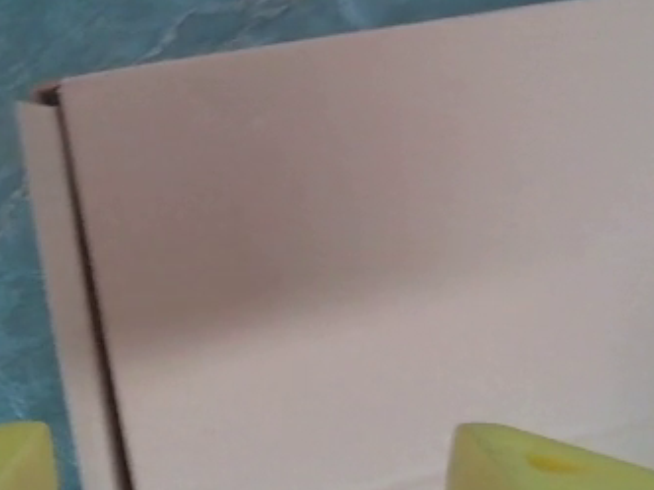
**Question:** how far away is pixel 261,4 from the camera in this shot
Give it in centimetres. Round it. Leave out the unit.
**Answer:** 16

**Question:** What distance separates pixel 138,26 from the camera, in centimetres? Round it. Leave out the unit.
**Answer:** 16

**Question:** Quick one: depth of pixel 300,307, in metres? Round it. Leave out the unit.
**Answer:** 0.13

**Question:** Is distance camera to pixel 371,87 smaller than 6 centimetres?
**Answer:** No

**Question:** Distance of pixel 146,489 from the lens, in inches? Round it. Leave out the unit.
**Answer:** 5

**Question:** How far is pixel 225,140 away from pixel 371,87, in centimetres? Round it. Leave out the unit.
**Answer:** 3

